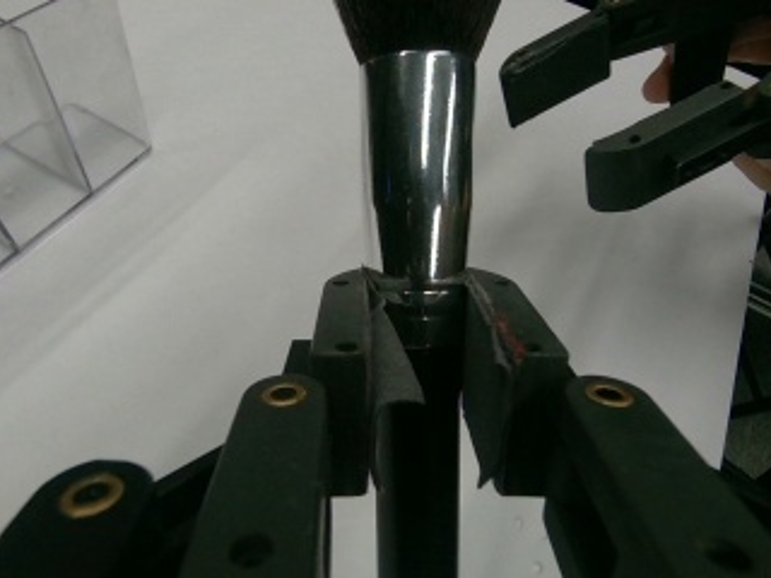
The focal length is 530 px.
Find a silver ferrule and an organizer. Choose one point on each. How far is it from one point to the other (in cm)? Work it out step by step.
Silver ferrule: pixel (418, 83), depth ~ 8.0 cm
Organizer: pixel (1, 128), depth ~ 18.5 cm
Gap in the image plane ~ 14.1 cm
Depth gap = 18.5 - 8.0 = 10.5 cm
Straight-line distance = sqrt(gap in the image plane**2 + depth gap**2) = sqrt(14.1**2 + 10.5**2) = 17.6 cm
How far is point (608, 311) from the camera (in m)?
0.250
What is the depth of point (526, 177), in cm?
29.7
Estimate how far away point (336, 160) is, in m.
0.283
